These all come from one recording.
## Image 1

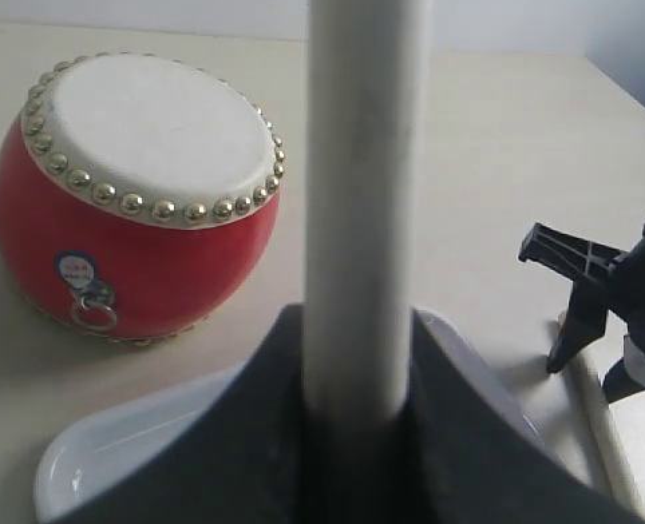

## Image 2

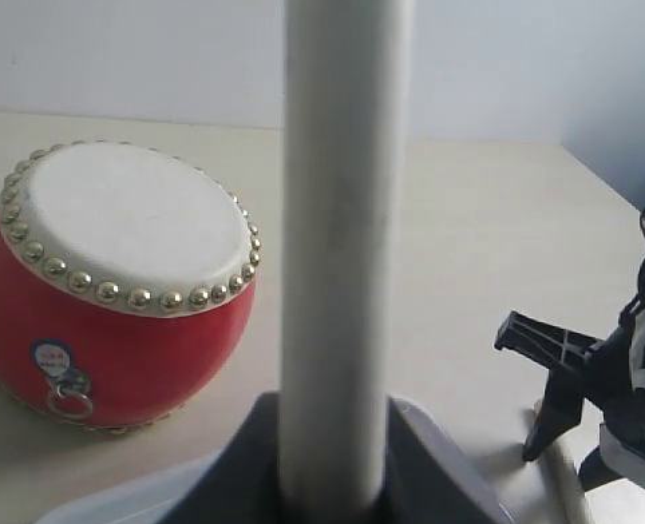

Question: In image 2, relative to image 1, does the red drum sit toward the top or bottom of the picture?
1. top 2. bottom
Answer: 2

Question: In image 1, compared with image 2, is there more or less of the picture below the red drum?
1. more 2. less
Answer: 1

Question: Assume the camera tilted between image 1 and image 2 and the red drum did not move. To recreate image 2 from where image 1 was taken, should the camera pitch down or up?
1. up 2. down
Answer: 1

